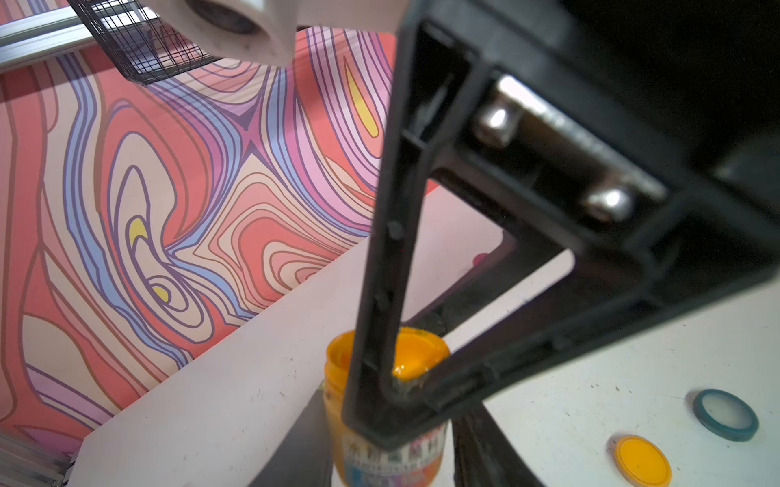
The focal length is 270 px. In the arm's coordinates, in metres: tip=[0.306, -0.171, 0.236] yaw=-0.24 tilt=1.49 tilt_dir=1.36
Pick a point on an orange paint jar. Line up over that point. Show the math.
Orange paint jar: pixel (393, 463)
Where the gripper would land: below the image
Offset right in the image: about 0.004 m
Offset up in the image: about -0.024 m (measured in the arm's xy plane; from this camera angle, the point appears above the landing spot)
Image right, in the arm's axes = (cos(yaw), sin(yaw)) = (cos(-0.24), sin(-0.24)) = (0.971, -0.238)
Image up, in the arm's axes = (-sin(yaw), cos(yaw)) = (0.238, 0.971)
Move = offset right * image right + offset up * image up = 0.004 * (0.971, -0.238) + (-0.024) * (0.238, 0.971) = (-0.002, -0.024) m
New position = tip + move = (0.306, -0.171) + (-0.002, -0.024) = (0.304, -0.195) m
Length of the move = sqrt((-0.002)^2 + (-0.024)^2) = 0.024 m
Lined up before moving (within 0.02 m)? 0.024 >= 0.02, so no
